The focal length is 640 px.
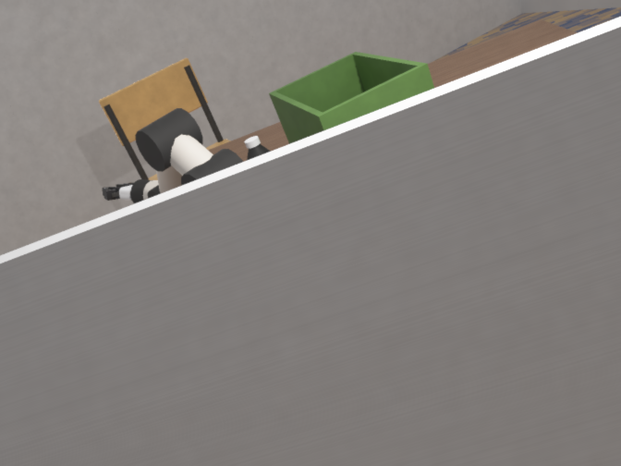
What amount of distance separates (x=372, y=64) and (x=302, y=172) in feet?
2.648

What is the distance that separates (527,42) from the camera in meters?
1.673

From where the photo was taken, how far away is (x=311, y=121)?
106.7cm

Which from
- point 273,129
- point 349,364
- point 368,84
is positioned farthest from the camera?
point 273,129

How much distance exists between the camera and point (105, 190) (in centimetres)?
145.9

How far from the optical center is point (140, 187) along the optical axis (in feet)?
4.687

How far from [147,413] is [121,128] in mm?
2249

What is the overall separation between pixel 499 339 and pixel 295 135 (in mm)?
763

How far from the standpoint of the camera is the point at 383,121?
46.3 cm

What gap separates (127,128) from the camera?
104.52 inches

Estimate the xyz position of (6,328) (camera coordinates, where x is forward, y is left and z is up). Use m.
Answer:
(0.525, 0.257, -0.081)

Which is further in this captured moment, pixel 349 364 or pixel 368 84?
pixel 368 84

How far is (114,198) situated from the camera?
146.5 cm

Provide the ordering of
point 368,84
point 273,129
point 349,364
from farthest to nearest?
point 273,129 → point 368,84 → point 349,364

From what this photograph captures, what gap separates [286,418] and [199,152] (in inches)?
24.90

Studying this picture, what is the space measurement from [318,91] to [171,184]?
0.354m

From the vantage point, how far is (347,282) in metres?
0.521

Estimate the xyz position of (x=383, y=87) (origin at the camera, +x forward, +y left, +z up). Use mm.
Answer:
(1032, -118, 234)

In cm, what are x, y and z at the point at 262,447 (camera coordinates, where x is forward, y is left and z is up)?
(59.6, 4.5, -20.1)

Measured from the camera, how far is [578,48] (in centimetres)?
44.8

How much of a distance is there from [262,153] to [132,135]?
5.090ft
